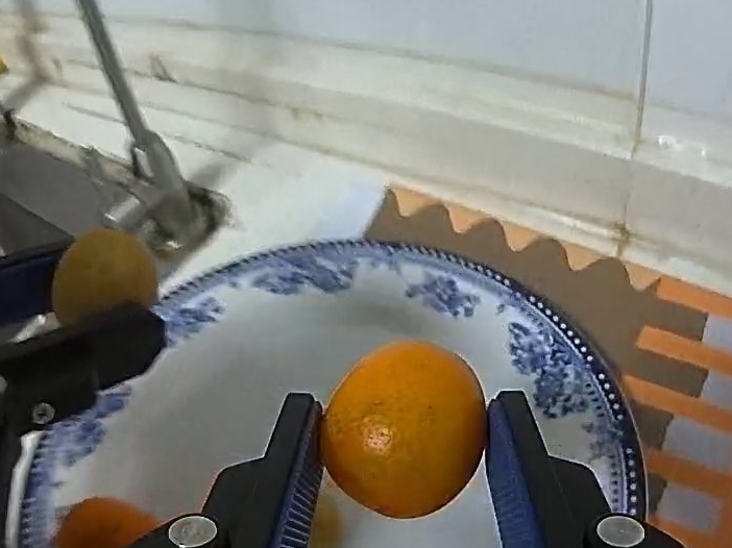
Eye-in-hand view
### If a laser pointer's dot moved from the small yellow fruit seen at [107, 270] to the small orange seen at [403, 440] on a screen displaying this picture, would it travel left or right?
Right

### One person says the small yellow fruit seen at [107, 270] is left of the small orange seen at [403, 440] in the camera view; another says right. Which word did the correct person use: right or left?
Left

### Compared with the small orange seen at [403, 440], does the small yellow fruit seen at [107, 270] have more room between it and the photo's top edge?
No

